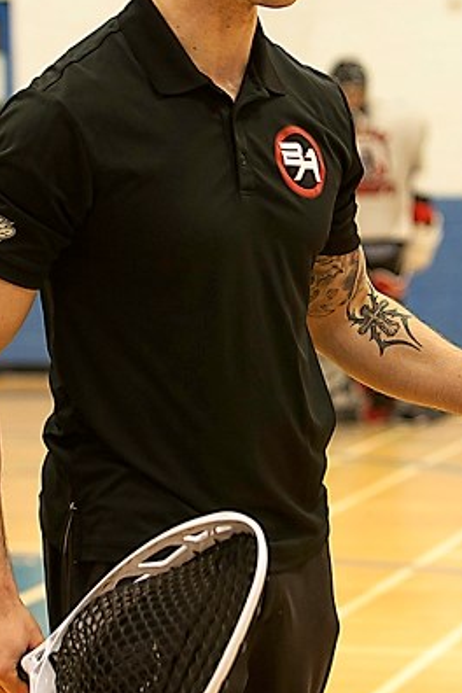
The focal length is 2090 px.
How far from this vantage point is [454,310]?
1619cm

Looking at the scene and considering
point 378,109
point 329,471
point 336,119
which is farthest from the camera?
point 378,109

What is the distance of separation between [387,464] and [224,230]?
880 centimetres

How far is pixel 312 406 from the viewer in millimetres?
3447

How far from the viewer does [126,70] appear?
330cm

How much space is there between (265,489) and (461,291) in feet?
42.5

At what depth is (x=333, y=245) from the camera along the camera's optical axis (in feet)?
12.1

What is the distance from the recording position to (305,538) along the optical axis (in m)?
3.43

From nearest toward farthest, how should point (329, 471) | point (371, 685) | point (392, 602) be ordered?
1. point (371, 685)
2. point (392, 602)
3. point (329, 471)

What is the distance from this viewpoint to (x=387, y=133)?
44.2 ft

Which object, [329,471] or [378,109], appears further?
[378,109]

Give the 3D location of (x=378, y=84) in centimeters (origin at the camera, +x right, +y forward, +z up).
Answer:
(116, 1625, 205)

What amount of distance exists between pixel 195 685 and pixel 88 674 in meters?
0.22

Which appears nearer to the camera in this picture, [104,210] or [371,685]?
[104,210]

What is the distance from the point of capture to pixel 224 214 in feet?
10.7

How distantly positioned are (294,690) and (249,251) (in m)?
0.73

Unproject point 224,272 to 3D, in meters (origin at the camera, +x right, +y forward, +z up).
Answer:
(-0.01, 3.25, 0.12)

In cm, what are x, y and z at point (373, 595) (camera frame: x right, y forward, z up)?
(56, 825, -98)

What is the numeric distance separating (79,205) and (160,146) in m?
0.16

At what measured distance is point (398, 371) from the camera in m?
3.81

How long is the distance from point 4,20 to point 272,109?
1404 cm

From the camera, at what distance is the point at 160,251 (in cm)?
323

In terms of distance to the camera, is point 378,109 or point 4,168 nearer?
point 4,168
